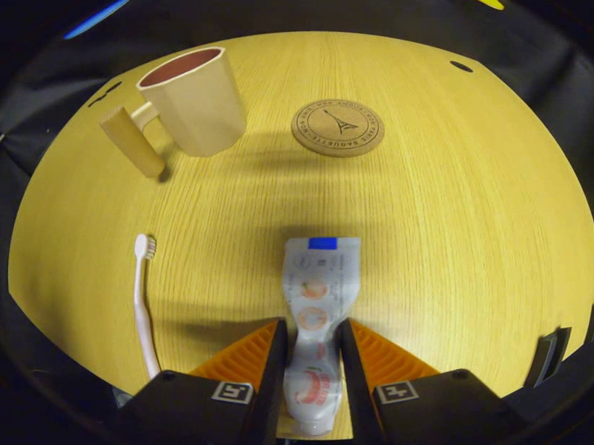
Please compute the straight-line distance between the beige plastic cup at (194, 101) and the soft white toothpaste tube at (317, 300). 20 centimeters
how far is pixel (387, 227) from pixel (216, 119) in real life 19 centimeters
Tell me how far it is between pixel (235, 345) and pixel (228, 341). 5 centimeters
